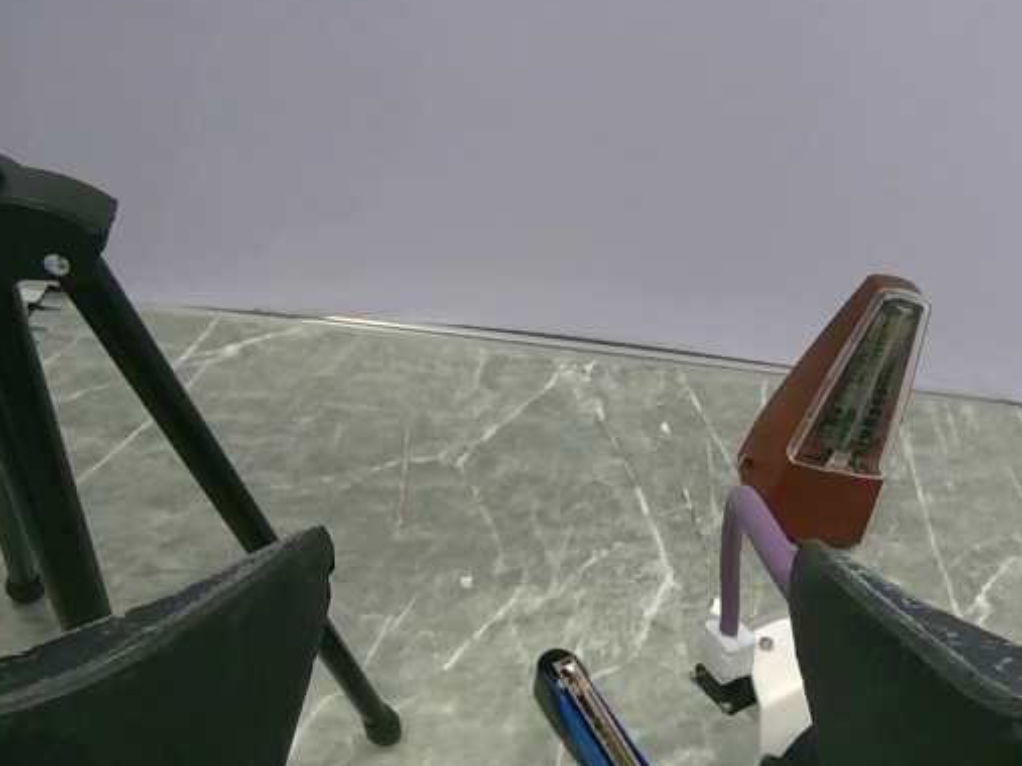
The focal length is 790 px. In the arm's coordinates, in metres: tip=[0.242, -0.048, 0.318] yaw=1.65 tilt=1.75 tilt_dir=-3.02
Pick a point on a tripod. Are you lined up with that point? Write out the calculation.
Tripod: at (21, 222)
Where the gripper would land if it went straight down: below the image
Offset right in the image ≈ -0.143 m
Offset up in the image ≈ 0.085 m
Image right, in the arm's axes = (cos(yaw), sin(yaw)) = (cos(1.65), sin(1.65)) = (-0.079, 0.997)
Image up, in the arm's axes = (-sin(yaw), cos(yaw)) = (-0.997, -0.079)
Move = offset right × image right + offset up × image up = -0.143 × (-0.079, 0.997) + 0.085 × (-0.997, -0.079) = (-0.073, -0.149) m
Goal = tip + move = (0.242, -0.048) + (-0.073, -0.149) = (0.169, -0.197) m
Length of the move = √((-0.073)² + (-0.149)²) = 0.166 m
Lined up (within 0.02 m)? 0.166 ≥ 0.02, so no
